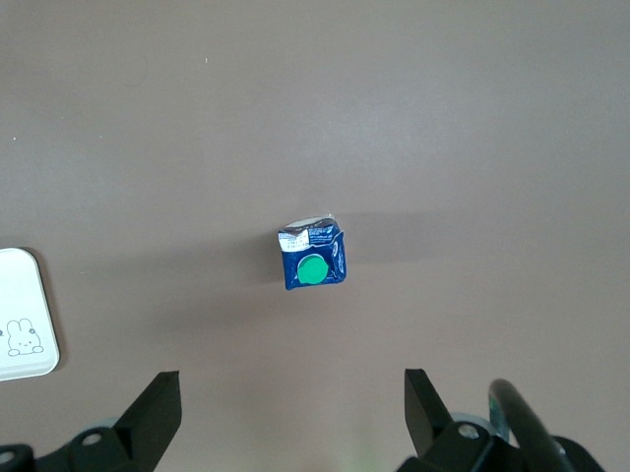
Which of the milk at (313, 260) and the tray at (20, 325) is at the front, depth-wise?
the milk
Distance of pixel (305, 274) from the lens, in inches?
about 16.4in
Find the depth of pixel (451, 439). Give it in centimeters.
about 10.1cm
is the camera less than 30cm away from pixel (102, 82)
no
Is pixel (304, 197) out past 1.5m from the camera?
no
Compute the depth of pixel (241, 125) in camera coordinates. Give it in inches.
about 23.1in
